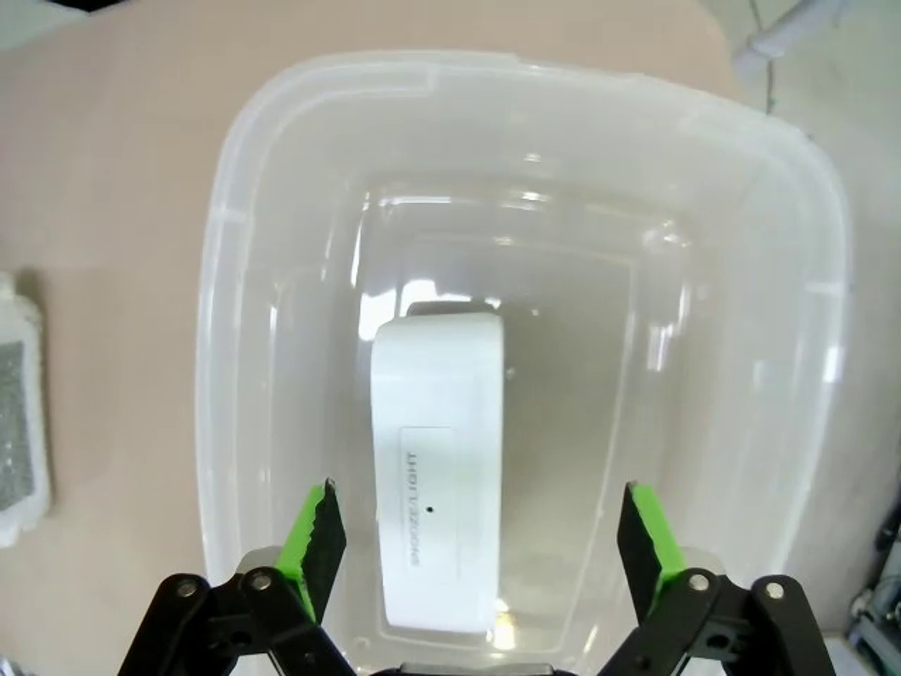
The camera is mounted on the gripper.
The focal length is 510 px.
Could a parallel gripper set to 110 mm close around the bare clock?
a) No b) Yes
b
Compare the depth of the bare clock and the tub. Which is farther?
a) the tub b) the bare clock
b
